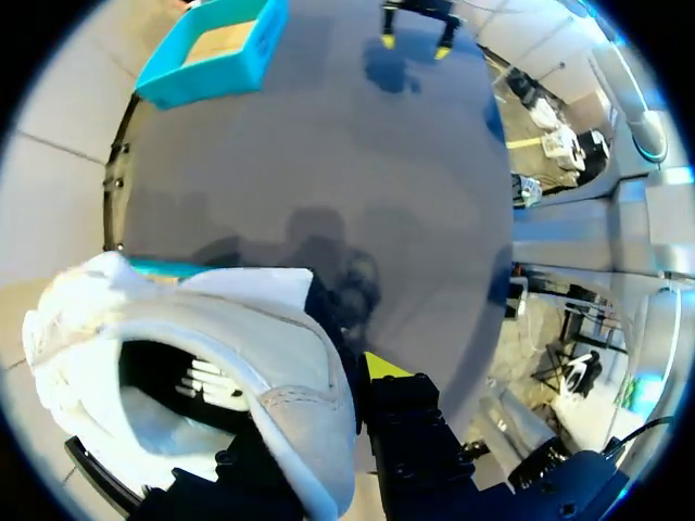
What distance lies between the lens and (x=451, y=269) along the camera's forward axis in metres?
0.453

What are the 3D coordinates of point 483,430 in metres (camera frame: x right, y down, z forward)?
(0.966, 1.152, 1.076)

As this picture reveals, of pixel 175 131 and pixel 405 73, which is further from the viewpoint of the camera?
pixel 405 73

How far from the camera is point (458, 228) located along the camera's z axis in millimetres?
449

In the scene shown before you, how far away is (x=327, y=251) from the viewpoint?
42.4cm

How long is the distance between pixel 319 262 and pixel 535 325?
78.27 inches

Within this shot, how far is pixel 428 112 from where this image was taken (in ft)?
1.391

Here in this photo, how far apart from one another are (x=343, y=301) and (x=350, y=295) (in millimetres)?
16

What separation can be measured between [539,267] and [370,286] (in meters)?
0.752

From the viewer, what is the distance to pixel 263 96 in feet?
1.262

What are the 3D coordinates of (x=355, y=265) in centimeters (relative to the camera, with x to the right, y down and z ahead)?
(1.9, -0.1, 43.2)

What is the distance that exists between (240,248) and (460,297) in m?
0.471

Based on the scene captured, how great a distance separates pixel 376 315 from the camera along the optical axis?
0.443 metres

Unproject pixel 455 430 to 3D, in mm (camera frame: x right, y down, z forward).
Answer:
(328, 492, 497)

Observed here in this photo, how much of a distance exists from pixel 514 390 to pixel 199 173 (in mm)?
2483

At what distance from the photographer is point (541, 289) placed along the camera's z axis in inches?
39.76

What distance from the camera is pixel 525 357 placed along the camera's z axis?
4.631ft

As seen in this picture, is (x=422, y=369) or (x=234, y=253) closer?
(x=234, y=253)

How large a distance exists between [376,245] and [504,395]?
1.562 m

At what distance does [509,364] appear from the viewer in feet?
4.543
